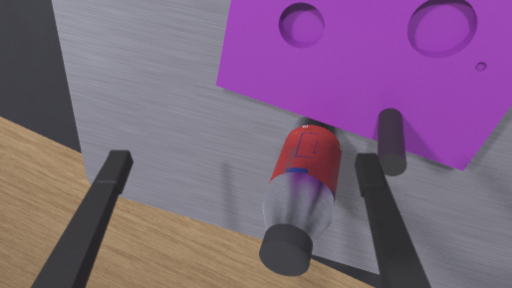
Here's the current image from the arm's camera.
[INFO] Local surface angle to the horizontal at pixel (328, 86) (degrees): 0
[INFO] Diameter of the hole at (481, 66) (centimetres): 0.6
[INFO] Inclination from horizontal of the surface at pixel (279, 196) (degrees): 67
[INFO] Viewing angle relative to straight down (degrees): 39
